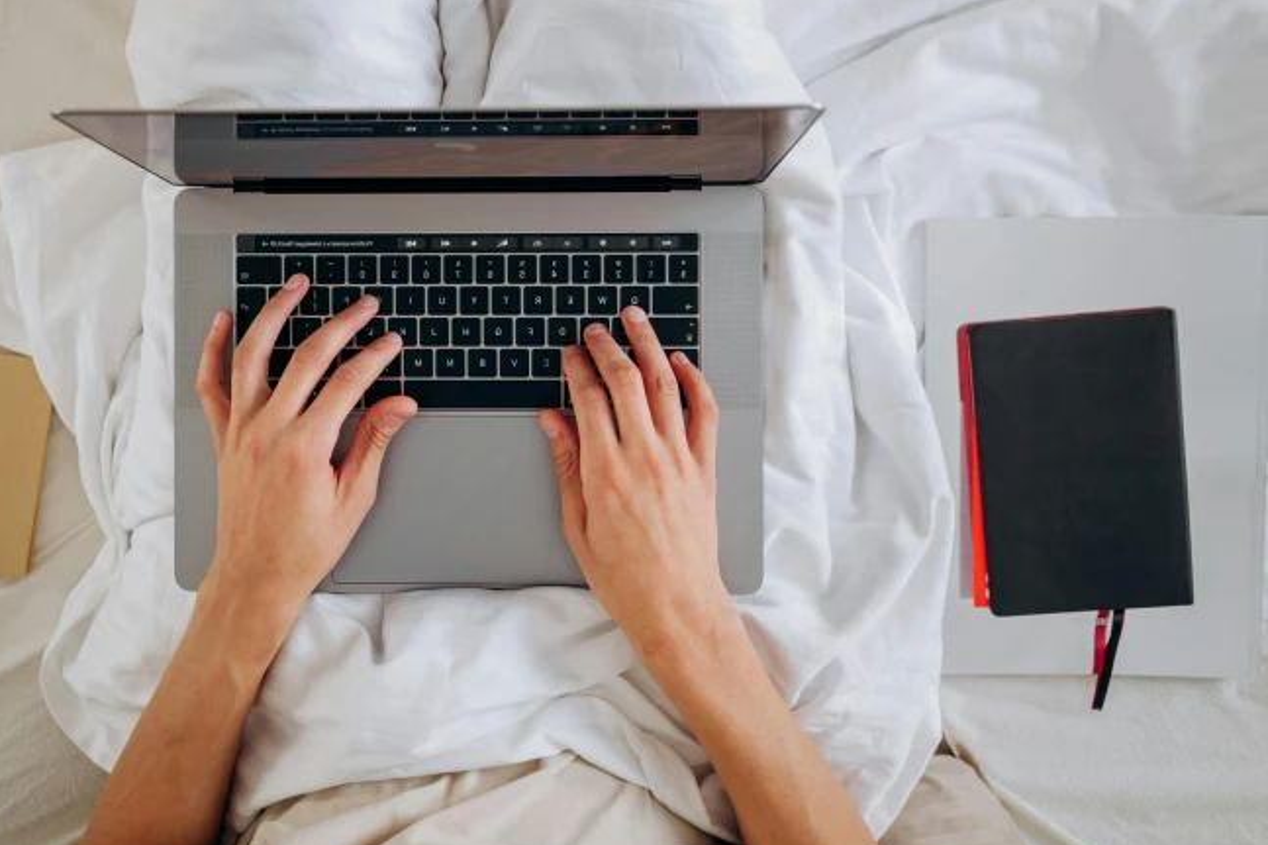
Give the depth of the keyboard key @ (488,395) relative to the camera. Reply in plain English.
Maybe 62.4 centimeters.
Estimate depth: the black notebook @ (1078,461). Reply in plain English.
It's 68.3 centimeters away.
I'm checking: the laptop @ (475,298) further than 40 centimeters from the camera? Yes or no?
yes
Tell me the distance between the camera and the laptop keyboard @ (475,304). Reply in plain English.
Close to 62.4 centimeters.
